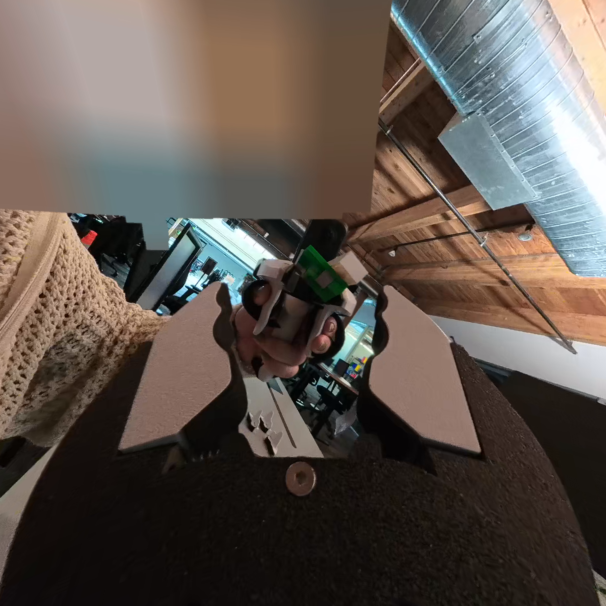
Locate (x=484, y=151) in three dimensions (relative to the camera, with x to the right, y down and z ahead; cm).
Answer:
(110.4, -92.2, 154.3)

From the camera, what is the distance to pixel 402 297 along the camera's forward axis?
4.45 inches

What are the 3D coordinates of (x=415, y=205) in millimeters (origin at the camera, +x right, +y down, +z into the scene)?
(1611, -1398, 3651)

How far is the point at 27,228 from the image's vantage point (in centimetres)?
21.6

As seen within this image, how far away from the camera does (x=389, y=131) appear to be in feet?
7.16

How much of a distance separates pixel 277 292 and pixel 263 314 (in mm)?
23

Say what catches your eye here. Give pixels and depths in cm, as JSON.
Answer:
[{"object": "knit sleeve", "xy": [49, 311], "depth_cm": 24.2}, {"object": "green plate", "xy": [323, 272], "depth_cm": 14.6}, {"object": "white brick", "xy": [354, 265], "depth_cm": 14.0}]

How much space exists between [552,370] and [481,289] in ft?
4.93

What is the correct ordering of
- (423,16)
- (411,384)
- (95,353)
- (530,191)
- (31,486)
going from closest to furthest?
1. (411,384)
2. (95,353)
3. (31,486)
4. (423,16)
5. (530,191)

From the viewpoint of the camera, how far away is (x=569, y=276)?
8.603ft

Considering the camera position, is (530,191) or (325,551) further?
(530,191)

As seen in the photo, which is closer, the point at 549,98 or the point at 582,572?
the point at 582,572

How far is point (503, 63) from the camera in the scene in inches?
46.70

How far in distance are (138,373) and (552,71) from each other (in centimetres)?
193.5

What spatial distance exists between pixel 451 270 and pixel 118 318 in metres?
4.63

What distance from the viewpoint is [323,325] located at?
20.1 cm

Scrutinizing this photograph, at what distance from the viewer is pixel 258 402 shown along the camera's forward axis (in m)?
1.05

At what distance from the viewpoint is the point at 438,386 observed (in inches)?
2.86
